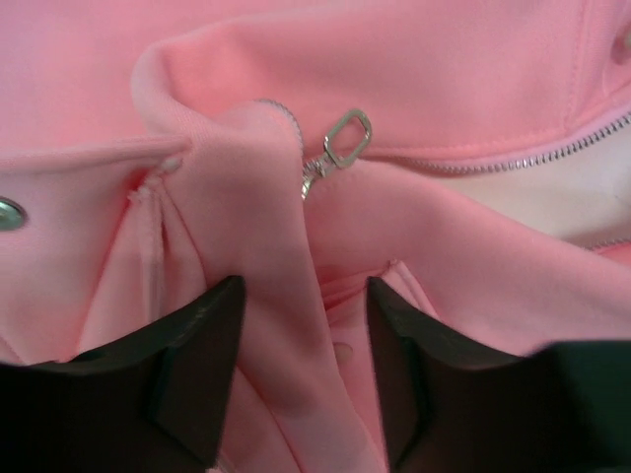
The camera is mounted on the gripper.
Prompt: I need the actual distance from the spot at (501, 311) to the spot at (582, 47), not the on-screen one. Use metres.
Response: 0.108m.

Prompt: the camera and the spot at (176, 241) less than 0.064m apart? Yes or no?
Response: No.

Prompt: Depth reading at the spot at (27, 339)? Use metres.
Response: 0.144m.

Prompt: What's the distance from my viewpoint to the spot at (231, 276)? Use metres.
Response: 0.141m.

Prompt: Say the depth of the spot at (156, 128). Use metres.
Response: 0.130m.

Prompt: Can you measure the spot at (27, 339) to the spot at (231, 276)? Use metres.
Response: 0.082m.

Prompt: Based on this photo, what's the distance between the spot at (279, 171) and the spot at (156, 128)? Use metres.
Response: 0.044m.

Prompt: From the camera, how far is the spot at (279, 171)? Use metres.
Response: 0.130m.

